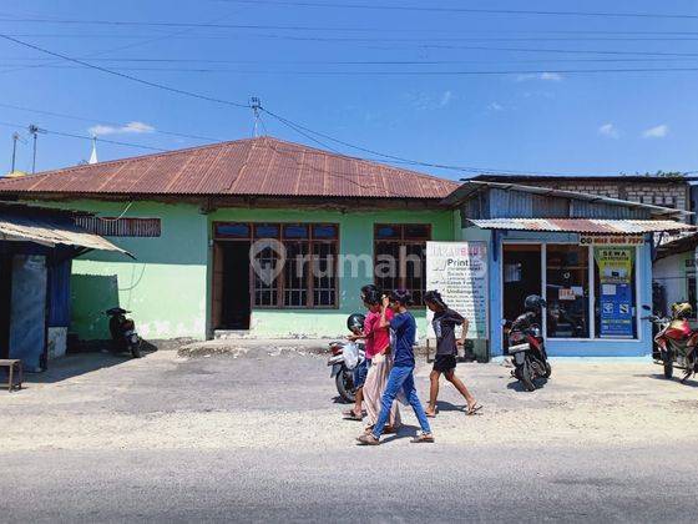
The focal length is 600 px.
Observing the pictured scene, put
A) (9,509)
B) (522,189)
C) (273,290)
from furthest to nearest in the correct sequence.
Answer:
(273,290)
(522,189)
(9,509)

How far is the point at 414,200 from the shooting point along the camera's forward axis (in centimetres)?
1440

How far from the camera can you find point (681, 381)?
34.0ft

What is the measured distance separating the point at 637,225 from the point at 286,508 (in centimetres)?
1045

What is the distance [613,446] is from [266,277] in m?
9.75

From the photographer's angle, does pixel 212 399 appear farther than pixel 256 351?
No

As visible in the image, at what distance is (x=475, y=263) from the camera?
41.0 ft

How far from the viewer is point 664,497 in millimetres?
4736

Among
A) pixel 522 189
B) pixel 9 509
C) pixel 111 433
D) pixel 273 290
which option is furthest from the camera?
pixel 273 290

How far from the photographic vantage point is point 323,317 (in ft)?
48.2

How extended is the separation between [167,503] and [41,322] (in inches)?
322

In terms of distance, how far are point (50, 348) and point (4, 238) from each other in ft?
13.6

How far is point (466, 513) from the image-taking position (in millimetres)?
4405

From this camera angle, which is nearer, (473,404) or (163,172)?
(473,404)

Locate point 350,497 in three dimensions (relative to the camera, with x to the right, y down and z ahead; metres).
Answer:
(0.02, 1.86, 4.76)

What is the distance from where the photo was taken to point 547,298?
1279cm

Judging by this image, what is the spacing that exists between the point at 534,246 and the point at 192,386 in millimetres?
7515

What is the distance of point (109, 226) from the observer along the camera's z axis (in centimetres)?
1424

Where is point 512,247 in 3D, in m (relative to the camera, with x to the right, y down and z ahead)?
(3.53, -0.31, 12.87)

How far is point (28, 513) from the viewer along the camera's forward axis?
4.50m

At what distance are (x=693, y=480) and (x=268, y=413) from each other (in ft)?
16.7

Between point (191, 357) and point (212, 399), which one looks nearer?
point (212, 399)

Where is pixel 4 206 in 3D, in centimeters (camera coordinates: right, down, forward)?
(-573, -92, 1022)
